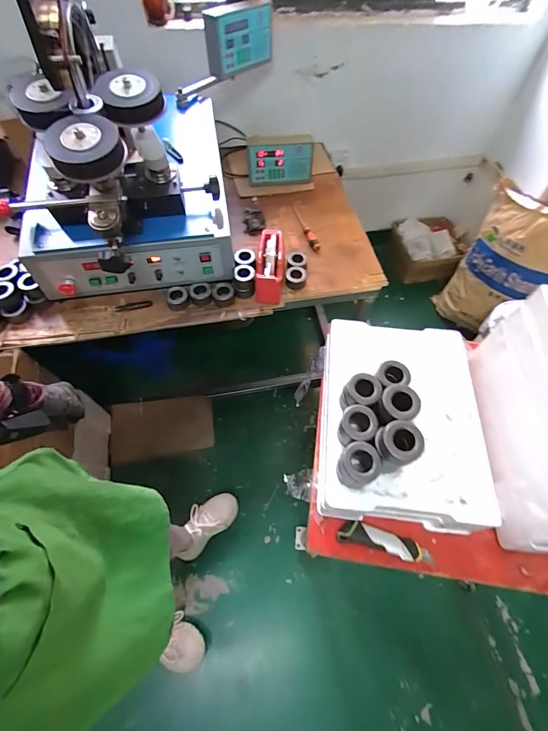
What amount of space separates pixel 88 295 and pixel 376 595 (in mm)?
1271

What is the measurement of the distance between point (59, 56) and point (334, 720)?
1.719 m

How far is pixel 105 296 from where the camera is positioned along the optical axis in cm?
96.5

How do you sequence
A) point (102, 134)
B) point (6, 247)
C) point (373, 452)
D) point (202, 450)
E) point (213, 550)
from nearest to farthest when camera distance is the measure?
point (373, 452) → point (102, 134) → point (6, 247) → point (213, 550) → point (202, 450)

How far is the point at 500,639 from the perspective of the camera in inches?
46.17

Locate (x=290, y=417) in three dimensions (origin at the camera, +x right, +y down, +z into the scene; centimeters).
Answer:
(7.0, 19.8, 145.3)

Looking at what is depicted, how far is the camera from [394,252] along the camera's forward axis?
1786 mm

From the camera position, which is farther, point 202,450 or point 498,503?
point 202,450

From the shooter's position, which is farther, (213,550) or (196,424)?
(196,424)

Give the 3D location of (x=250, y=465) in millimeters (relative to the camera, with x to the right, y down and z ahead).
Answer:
(-90, 375, 1400)

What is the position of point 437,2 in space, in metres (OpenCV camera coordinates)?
(0.558, -1.247, 1.047)

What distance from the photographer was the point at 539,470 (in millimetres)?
546

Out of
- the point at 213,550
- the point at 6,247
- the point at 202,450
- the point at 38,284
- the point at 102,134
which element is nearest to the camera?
the point at 102,134

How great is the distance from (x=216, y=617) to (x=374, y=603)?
0.501 meters

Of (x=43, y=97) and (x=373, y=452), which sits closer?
(x=373, y=452)

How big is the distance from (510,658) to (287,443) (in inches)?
36.59

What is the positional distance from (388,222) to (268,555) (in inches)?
64.32

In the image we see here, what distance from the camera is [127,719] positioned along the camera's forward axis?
3.612 ft

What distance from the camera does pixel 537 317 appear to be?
56.4 cm

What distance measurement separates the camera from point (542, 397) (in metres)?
0.569

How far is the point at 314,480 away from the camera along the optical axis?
2.318 ft

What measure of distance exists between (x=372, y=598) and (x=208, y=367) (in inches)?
39.34

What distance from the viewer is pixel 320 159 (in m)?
1.240
